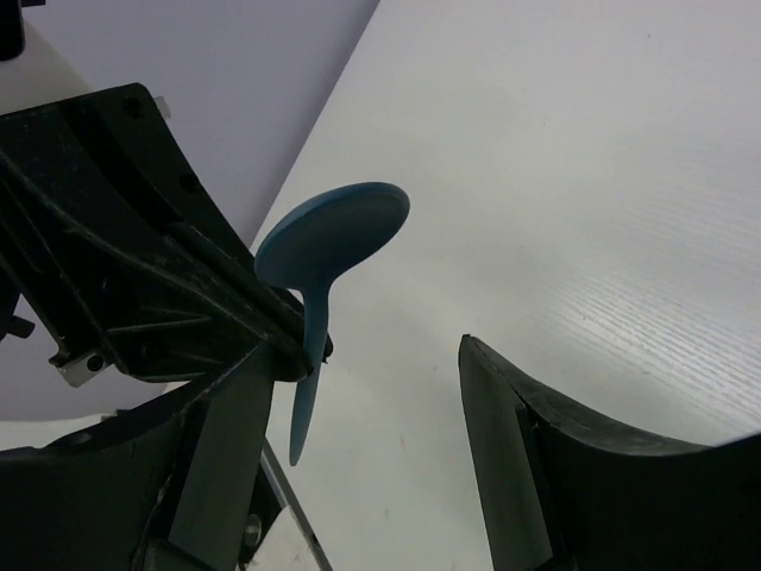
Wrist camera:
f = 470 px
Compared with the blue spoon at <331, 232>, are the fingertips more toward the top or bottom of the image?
bottom
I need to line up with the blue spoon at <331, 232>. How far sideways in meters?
left by 0.008m
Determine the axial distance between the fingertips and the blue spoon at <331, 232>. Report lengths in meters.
0.007m
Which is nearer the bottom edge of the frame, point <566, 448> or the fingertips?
point <566, 448>
